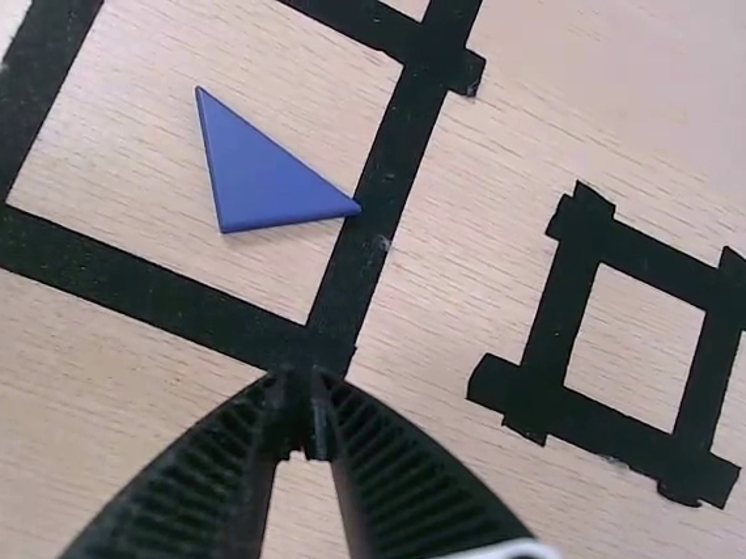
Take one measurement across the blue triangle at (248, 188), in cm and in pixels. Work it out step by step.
True size ≈ 3.4 cm
Edges: (219, 228), (280, 145)
Size in the image = √((280 − 219)² + (228 − 145)²) = 103 px
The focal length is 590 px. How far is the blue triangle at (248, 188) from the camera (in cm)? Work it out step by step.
Depth = focal length × true size / size in the image = 590 × 3.4 / 103 = 19.5 cm
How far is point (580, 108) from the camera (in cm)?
23.3
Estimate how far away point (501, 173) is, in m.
0.222
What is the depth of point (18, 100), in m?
0.187
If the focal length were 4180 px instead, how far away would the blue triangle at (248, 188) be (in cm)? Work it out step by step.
Depth = focal length × true size / size in the image = 4180 × 3.4 / 103 = 138.0 cm
